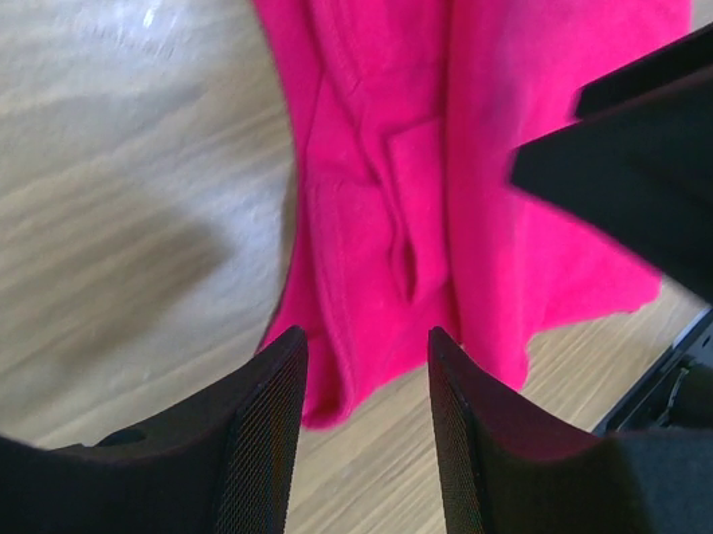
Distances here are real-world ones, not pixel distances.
<question>How far do you reckon the point at (251, 52) is from the point at (649, 167)?</question>
<answer>The point at (251, 52) and the point at (649, 167) are 128 mm apart.</answer>
<question>How far do you reckon the point at (343, 271) is from the point at (578, 381)?</question>
<answer>The point at (343, 271) and the point at (578, 381) are 237 mm apart.</answer>
<question>How far do you reckon the point at (575, 57) is from the point at (70, 285)?</question>
<answer>The point at (575, 57) and the point at (70, 285) are 227 mm apart.</answer>
